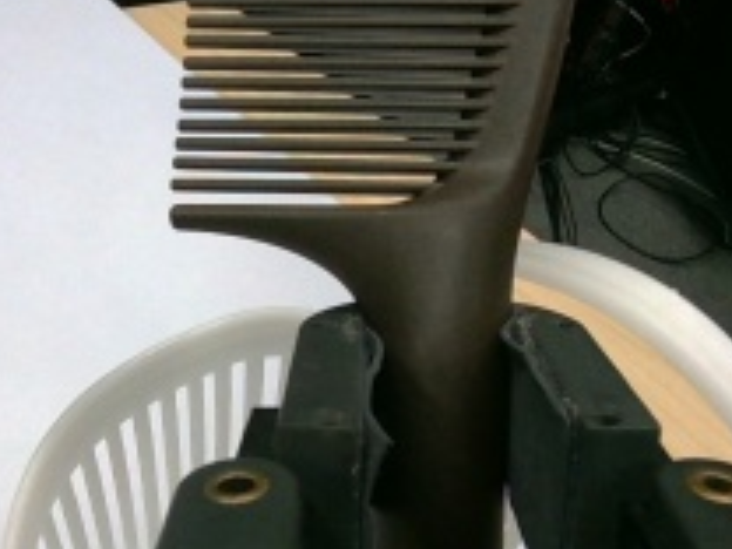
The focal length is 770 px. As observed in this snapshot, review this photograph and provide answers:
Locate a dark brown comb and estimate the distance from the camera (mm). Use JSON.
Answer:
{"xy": [427, 188], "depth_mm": 90}

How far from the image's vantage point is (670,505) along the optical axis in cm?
6.5

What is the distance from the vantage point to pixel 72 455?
0.137m

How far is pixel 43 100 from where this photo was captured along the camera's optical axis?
37.7 cm

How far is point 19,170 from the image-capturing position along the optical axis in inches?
13.13

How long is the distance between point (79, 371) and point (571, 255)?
0.636ft

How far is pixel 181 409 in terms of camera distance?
16.0 cm

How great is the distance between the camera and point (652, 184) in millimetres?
1753

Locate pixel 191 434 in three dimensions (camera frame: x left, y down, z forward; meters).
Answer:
(0.037, 0.034, 0.162)

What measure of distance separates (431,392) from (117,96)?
1.134 ft

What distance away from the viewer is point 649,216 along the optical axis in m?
1.654

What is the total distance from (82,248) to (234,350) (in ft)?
0.556

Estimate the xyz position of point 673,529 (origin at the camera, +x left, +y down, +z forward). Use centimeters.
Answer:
(-2.6, 2.1, 6.3)

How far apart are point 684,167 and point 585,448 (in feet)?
6.308

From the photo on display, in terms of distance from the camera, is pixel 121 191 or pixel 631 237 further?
pixel 631 237

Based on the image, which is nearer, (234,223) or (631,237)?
(234,223)

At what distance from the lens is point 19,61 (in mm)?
396

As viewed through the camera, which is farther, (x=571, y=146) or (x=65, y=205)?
(x=571, y=146)
